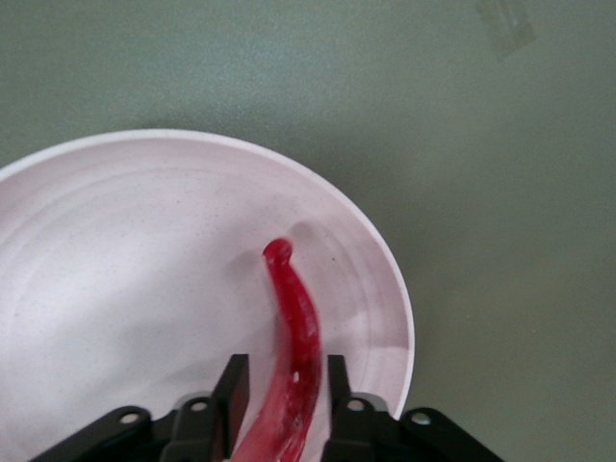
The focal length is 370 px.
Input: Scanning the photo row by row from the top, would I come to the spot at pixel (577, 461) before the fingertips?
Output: no
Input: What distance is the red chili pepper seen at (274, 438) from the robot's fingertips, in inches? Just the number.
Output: 1.0
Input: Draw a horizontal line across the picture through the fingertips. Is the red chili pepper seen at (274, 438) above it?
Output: no
